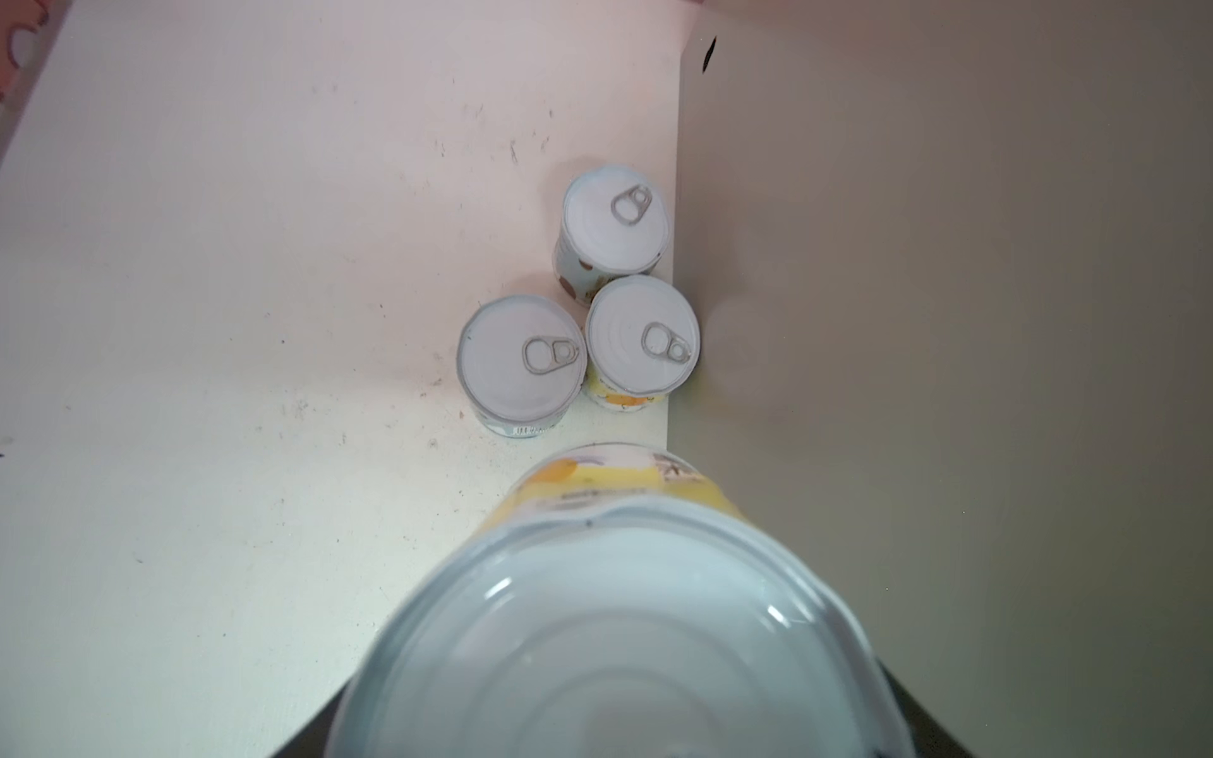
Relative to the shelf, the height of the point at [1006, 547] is 22.3cm.
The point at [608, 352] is 5.9cm above the shelf.
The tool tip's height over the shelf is 20.1cm.
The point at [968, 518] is 21.5cm above the shelf.
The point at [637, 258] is 5.9cm above the shelf.
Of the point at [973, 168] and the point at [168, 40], the point at [973, 168] is higher.
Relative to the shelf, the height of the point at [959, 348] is 21.9cm.
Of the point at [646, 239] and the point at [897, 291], the point at [897, 291] is higher.
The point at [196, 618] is 0.0cm above the shelf.
